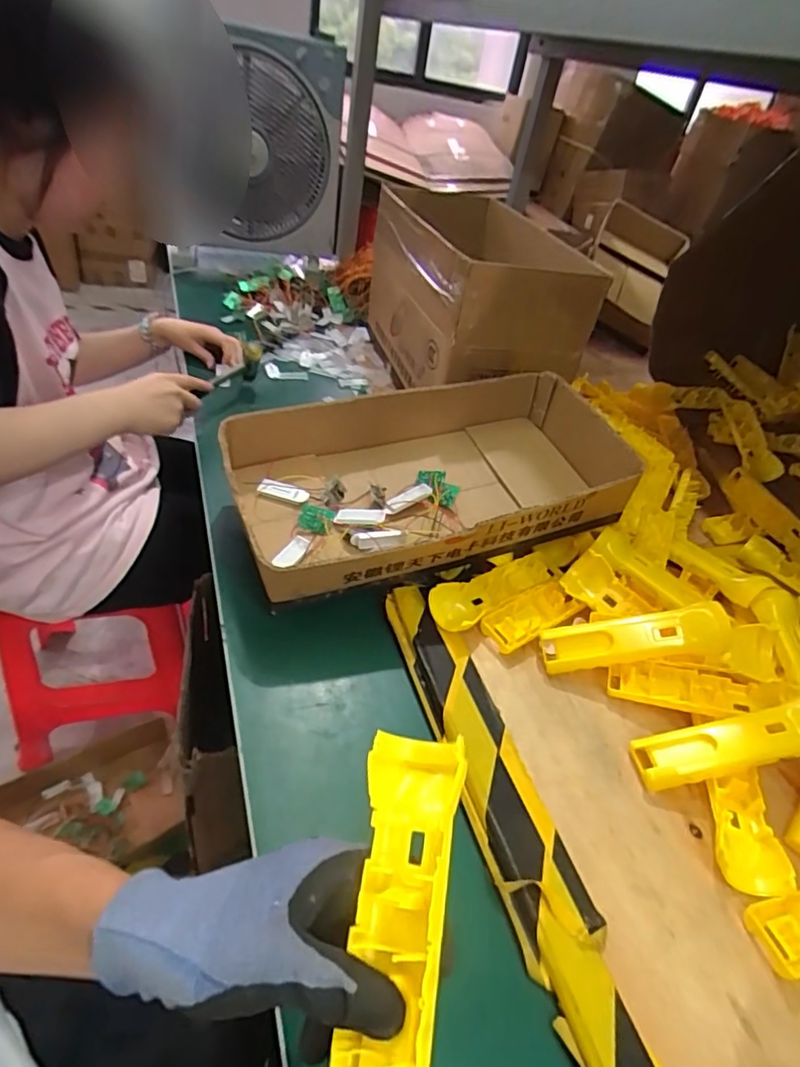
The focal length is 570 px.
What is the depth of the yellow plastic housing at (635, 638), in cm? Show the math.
Endpoints: (542, 658), (732, 627)
Real span ≈ 17.8 cm
Apparent span = √((732 - 542)² + (658 - 627)²) = 193 px
Distance from the camera = focal length × real span / apparent span = 570 × 17.8 / 193 = 52.6 cm
